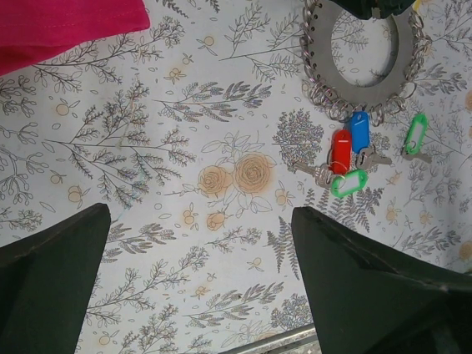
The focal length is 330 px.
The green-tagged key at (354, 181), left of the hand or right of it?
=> right
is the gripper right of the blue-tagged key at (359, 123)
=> No.
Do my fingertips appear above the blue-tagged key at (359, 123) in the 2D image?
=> No.
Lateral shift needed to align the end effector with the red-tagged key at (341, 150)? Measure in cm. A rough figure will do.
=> right: 15
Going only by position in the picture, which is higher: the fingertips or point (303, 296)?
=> The fingertips.
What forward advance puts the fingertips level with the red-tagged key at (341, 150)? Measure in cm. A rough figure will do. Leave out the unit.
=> 15
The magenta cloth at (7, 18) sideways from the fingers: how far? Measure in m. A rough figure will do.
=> left: 0.12
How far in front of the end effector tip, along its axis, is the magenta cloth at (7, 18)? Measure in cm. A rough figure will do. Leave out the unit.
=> 12
